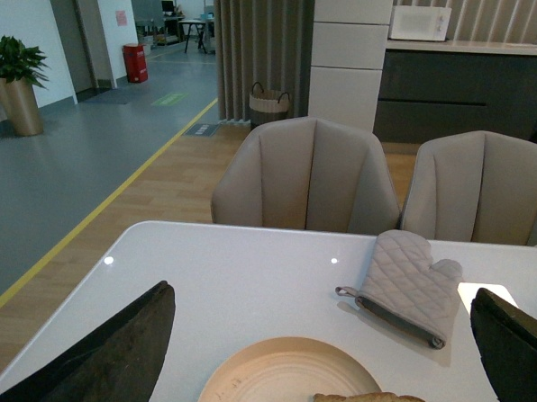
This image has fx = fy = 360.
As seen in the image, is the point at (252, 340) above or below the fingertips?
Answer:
below
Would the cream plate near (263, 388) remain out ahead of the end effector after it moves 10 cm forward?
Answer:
yep
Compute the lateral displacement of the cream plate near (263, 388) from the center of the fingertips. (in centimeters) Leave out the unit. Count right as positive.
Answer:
-4
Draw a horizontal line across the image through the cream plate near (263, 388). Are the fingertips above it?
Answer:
yep
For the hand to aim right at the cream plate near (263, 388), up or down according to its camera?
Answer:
down
